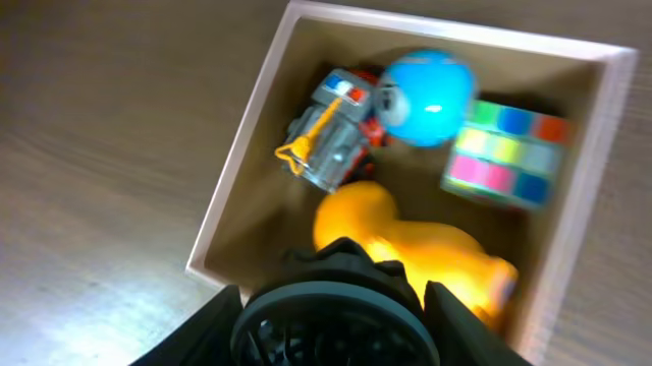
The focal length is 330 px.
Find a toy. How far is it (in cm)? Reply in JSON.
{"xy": [426, 84], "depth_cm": 18.7}
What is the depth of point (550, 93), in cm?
20.4
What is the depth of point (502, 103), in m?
0.238
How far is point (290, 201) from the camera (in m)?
0.299
